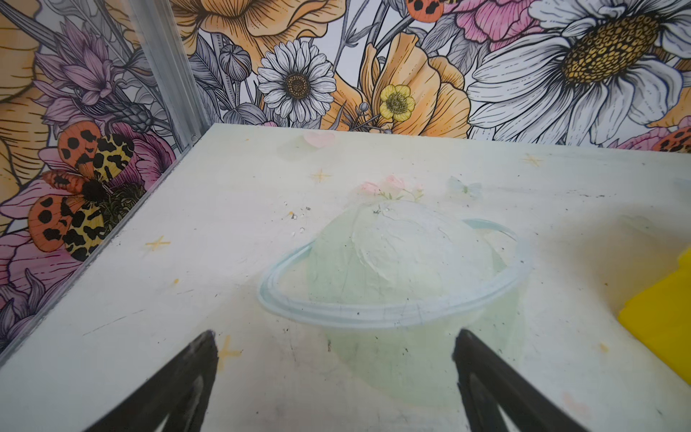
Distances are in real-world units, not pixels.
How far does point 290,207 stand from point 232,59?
262 millimetres

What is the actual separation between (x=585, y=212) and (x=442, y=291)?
0.232m

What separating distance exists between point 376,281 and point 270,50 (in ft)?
1.160

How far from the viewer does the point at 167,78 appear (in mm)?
376

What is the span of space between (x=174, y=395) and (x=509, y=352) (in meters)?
0.221

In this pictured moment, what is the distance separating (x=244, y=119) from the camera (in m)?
0.447

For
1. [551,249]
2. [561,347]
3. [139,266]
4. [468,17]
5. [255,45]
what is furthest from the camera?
[255,45]

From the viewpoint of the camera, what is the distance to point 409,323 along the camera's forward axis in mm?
200

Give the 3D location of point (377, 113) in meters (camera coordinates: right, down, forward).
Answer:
(0.068, -0.155, 0.422)

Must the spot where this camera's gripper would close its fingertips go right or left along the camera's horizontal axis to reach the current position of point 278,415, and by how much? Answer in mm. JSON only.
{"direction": "left", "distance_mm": 38}

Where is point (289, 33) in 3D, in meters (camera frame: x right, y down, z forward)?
(-0.071, -0.240, 0.356)

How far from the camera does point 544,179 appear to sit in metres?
0.343

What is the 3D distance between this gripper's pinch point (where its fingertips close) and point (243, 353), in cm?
12.2

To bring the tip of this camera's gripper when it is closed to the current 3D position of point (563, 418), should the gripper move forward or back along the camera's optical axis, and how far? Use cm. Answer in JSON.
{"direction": "back", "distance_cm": 3.6}

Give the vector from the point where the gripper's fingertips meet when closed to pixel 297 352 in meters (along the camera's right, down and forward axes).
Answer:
(-0.030, 0.050, 0.088)

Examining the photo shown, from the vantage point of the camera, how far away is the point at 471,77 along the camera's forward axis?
37.5 cm

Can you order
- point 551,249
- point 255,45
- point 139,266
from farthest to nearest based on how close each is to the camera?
point 255,45 → point 551,249 → point 139,266

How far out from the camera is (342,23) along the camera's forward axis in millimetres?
344

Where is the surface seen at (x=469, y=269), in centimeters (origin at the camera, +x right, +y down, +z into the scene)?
(12.8, 5.6, 23.7)

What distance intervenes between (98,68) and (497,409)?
1.455 feet

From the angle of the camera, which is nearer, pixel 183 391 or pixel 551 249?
pixel 183 391

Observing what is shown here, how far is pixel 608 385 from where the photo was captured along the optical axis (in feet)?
0.571

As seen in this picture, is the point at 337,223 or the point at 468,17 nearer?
the point at 337,223

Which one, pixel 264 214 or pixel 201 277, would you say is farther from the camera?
pixel 264 214

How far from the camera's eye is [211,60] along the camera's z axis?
0.386 meters

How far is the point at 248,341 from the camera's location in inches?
7.33

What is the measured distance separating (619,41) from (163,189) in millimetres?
635
